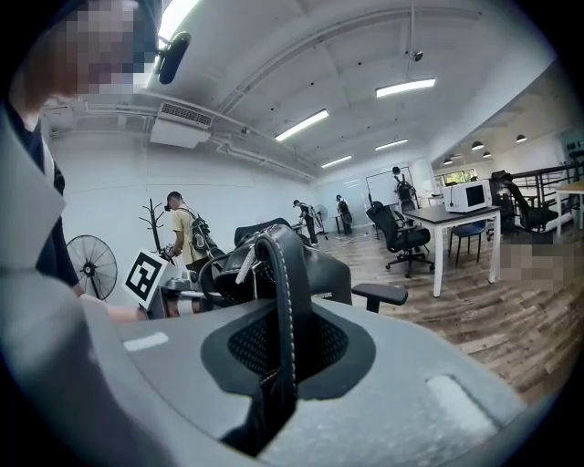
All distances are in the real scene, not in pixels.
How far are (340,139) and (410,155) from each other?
2.667 meters

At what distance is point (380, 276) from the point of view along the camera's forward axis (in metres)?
1.672

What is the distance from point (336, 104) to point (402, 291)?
4283mm

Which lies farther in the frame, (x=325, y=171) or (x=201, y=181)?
(x=325, y=171)

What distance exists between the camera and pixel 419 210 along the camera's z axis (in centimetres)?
156.4

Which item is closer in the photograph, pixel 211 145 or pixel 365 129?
pixel 211 145

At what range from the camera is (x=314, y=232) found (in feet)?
15.495

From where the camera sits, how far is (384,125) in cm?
368.2

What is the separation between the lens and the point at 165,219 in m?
1.710

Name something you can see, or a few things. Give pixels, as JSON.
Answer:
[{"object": "desk", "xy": [447, 216]}, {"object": "standing fan", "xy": [90, 265]}]

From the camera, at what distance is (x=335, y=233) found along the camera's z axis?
220.55 inches

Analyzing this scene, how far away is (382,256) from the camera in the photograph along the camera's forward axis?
2.269 meters

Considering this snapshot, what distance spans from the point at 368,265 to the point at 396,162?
446.4 centimetres

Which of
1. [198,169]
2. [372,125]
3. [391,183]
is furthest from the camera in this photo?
[372,125]

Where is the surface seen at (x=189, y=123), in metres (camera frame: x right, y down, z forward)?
(-1.661, -1.712, 1.603)

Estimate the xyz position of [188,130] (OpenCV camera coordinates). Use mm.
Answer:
(-1718, -1632, 1686)

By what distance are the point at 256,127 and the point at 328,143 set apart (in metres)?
3.054

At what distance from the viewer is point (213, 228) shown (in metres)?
2.571
